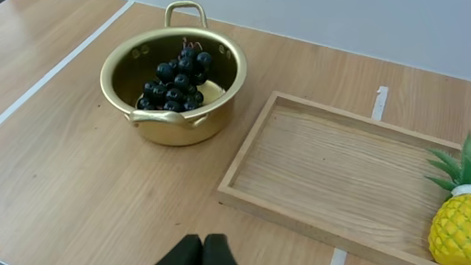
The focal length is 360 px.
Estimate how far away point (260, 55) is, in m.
0.531
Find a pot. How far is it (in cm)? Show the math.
Position in the image: (130, 66)
Edges: (138, 36), (224, 126)
Span in pixels = √((224 − 138)² + (126 − 36)²) = 124 px
Real span ≈ 15.9 cm
Depth = focal length × real span ÷ span in pixels = 360 × 15.9 ÷ 124 = 46.2 cm
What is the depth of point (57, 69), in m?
0.518
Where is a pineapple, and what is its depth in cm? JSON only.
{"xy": [468, 234], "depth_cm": 28.5}
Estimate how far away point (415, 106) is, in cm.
46.1
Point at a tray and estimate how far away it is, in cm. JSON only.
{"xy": [328, 172], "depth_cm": 38.9}
